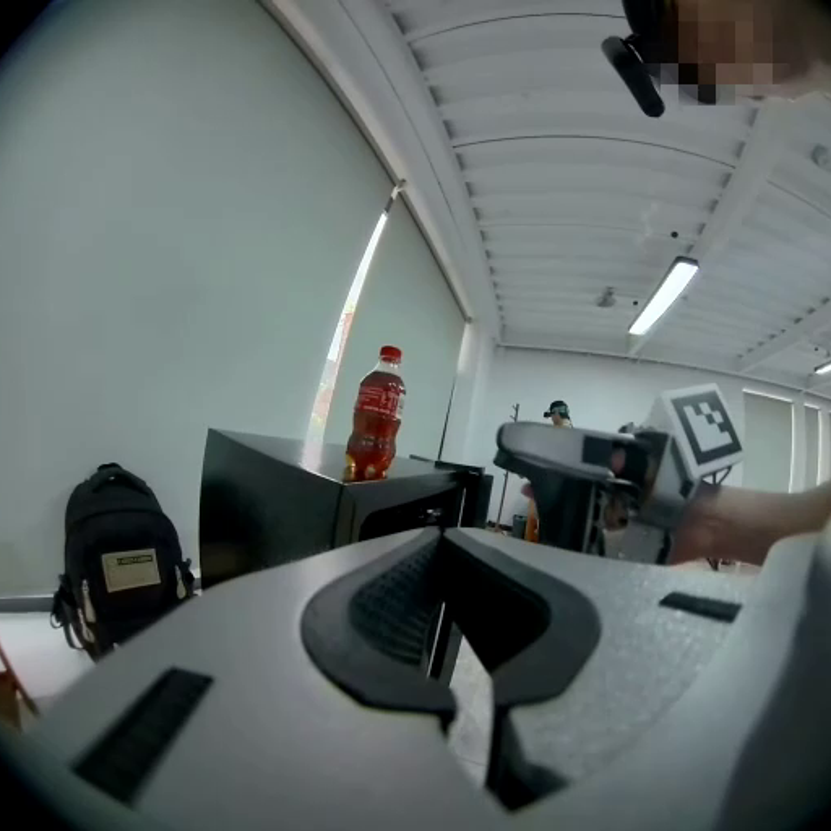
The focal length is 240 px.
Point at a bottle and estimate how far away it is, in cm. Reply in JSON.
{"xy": [374, 413], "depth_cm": 28.4}
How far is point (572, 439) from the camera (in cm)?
15.4
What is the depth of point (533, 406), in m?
3.526
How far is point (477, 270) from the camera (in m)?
2.208
